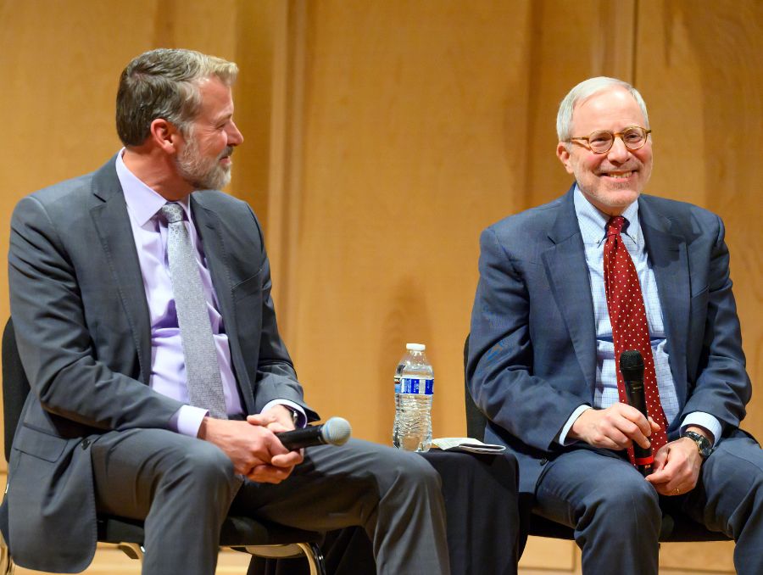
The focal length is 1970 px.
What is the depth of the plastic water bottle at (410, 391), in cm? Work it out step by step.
Endpoints: (415, 343), (411, 451)
Actual size ≈ 32.9 cm
Size in the image = √((415 − 411)² + (451 − 343)²) = 108 px
Distance = focal length × actual size ÷ size in the image = 1970 × 32.9 ÷ 108 = 600.1 cm
